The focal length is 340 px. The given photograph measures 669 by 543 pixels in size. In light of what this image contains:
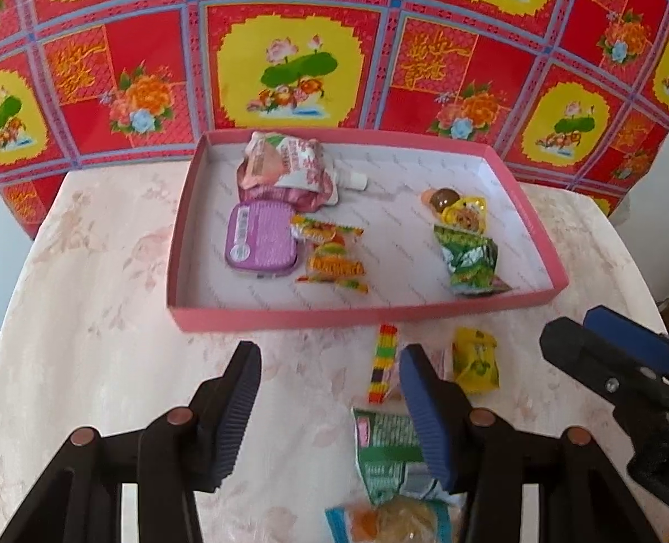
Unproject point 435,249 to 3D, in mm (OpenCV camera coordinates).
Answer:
(79, -17, 258)

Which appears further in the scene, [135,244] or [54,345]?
[135,244]

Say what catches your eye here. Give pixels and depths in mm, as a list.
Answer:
- pink pouch [285,166]: 247 mm
- table [91,328]: 182 mm
- green packet [387,450]: 146 mm
- striped candy stick [382,361]: 196 mm
- purple tin [261,241]: 218 mm
- tray [364,317]: 201 mm

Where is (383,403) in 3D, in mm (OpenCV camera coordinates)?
(29, 77, 187)

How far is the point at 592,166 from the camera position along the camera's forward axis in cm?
33.1

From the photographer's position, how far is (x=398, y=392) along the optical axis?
0.184 meters

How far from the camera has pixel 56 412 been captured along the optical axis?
0.476 ft

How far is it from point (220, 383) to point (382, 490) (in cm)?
10.6

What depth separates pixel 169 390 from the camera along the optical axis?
17.3 cm

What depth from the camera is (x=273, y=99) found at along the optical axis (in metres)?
0.253

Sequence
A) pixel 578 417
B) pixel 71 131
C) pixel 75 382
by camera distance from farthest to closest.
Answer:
1. pixel 71 131
2. pixel 578 417
3. pixel 75 382

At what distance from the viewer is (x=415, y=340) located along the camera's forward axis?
21.2 centimetres

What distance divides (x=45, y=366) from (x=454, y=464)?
9.36 inches

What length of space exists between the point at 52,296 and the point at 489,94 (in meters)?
0.401

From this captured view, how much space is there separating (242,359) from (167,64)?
0.780 ft

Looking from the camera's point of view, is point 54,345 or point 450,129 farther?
point 450,129

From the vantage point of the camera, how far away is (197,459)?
6.6 centimetres

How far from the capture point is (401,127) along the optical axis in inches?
11.39
